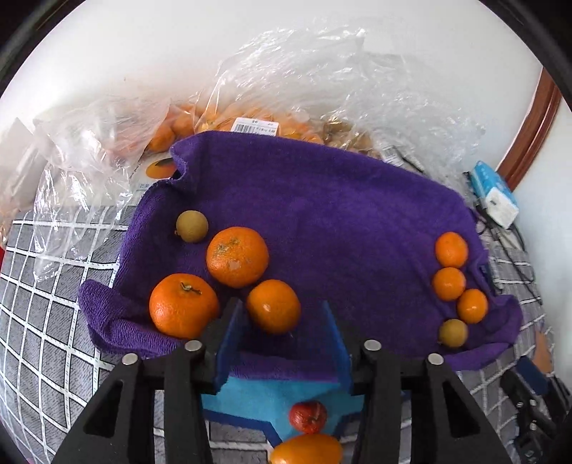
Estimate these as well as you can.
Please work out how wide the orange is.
~1.1 inches
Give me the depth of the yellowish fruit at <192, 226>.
~6.0 inches
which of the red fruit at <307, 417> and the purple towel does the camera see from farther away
the purple towel
